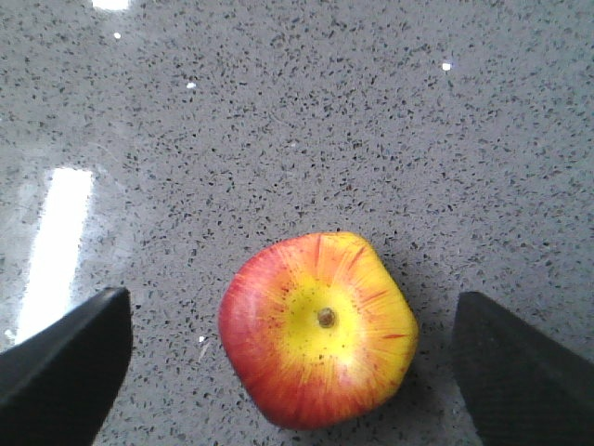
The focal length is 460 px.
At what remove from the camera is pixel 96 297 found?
10.4 centimetres

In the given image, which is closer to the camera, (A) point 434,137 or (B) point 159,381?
(B) point 159,381

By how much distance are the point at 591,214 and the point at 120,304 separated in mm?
219

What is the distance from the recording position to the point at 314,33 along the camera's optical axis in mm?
247

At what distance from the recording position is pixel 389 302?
0.146m

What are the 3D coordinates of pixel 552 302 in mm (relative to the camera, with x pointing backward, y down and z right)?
(-212, 43, 118)

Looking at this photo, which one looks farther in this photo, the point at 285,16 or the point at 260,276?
the point at 285,16

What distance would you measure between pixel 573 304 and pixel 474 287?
0.045m

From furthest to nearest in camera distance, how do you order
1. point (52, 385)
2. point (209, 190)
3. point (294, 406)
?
point (209, 190) > point (294, 406) > point (52, 385)

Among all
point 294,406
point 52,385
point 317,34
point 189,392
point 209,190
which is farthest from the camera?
point 317,34

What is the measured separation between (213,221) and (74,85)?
103 millimetres

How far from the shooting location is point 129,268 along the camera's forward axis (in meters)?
0.211

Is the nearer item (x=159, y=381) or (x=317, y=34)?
(x=159, y=381)

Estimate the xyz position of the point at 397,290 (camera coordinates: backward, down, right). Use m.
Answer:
(-0.150, 0.027, 0.033)

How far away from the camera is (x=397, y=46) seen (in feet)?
0.807

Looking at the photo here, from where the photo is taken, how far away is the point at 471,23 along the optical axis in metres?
0.251

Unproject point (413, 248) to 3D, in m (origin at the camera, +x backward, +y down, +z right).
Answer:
(-0.217, 0.019, 0.056)

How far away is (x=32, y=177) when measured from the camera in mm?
222

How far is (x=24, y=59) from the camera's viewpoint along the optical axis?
23.9cm

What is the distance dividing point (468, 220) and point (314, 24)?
0.430 feet

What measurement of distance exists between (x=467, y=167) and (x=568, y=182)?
50 mm

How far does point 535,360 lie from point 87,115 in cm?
22.3

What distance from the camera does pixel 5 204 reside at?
0.717 feet
